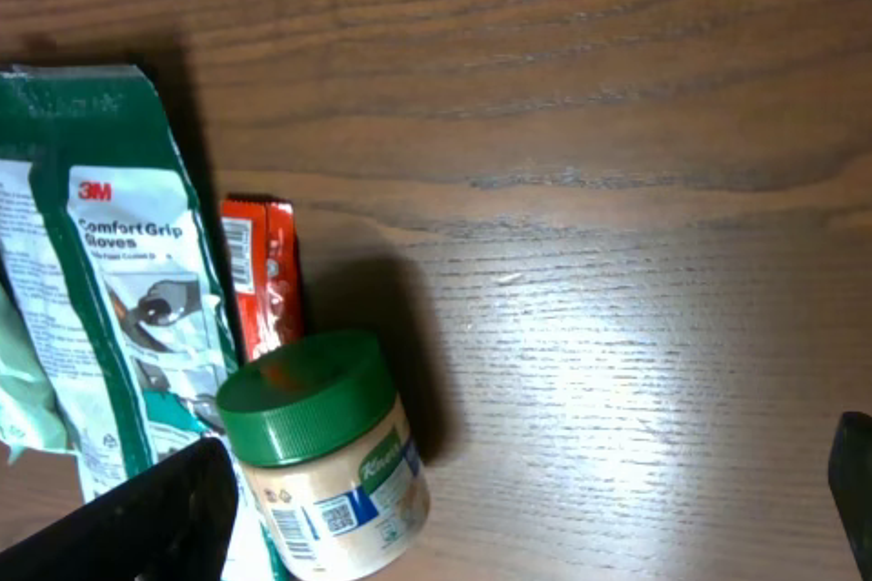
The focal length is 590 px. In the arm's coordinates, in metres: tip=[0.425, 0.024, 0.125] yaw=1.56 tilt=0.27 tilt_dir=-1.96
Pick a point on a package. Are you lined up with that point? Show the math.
Package: at (82, 184)
Spot straight below the gripper: (609, 241)
Gap right in the picture ~ -0.230 m
Gap up in the picture ~ 0.012 m
Picture right, in the arm's axes = (cos(yaw), sin(yaw)) = (cos(1.56), sin(1.56)) = (0.011, 1.000)
Picture up, in the arm's axes = (-sin(yaw), cos(yaw)) = (-1.000, 0.011)
Move = gap right * picture right + gap up * picture up = -0.230 * (0.011, 1.000) + 0.012 * (-1.000, 0.011) = (-0.015, -0.230) m
Target = tip + move = (0.425, 0.024) + (-0.015, -0.230) = (0.410, -0.206) m
Length of the move = sqrt((-0.015)**2 + (-0.230)**2) = 0.230 m
Lined up (within 0.02 m)? 0.230 >= 0.02, so no
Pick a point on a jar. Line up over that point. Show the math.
Jar: at (310, 403)
Spot straight below the gripper: (609, 241)
Gap right in the picture ~ -0.098 m
Gap up in the picture ~ -0.053 m
Picture right, in the arm's axes = (cos(yaw), sin(yaw)) = (cos(1.56), sin(1.56)) = (0.011, 1.000)
Picture up, in the arm's axes = (-sin(yaw), cos(yaw)) = (-1.000, 0.011)
Move = gap right * picture right + gap up * picture up = -0.098 * (0.011, 1.000) + (-0.053) * (-1.000, 0.011) = (0.052, -0.099) m
Target = tip + move = (0.425, 0.024) + (0.052, -0.099) = (0.477, -0.075) m
Length of the move = sqrt(0.052**2 + (-0.099)**2) = 0.112 m
Lined up before moving (within 0.02 m)? 0.112 >= 0.02, so no
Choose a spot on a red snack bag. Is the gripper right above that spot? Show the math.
Red snack bag: at (257, 219)
Spot straight below the gripper: (609, 241)
Gap right in the picture ~ -0.150 m
Gap up in the picture ~ -0.002 m
Picture right, in the arm's axes = (cos(yaw), sin(yaw)) = (cos(1.56), sin(1.56)) = (0.011, 1.000)
Picture up, in the arm's axes = (-sin(yaw), cos(yaw)) = (-1.000, 0.011)
Move = gap right * picture right + gap up * picture up = -0.150 * (0.011, 1.000) + (-0.002) * (-1.000, 0.011) = (0.000, -0.150) m
Target = tip + move = (0.425, 0.024) + (0.000, -0.150) = (0.425, -0.126) m
Length of the move = sqrt(0.000**2 + (-0.150)**2) = 0.150 m
Lined up (within 0.02 m)? 0.150 >= 0.02, so no
